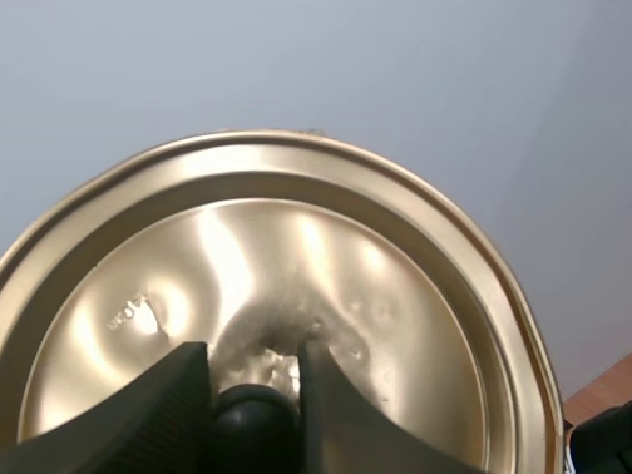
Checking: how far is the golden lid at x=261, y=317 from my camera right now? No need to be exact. 14 cm
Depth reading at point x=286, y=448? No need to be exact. 11 cm
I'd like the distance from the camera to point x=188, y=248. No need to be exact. 15 cm
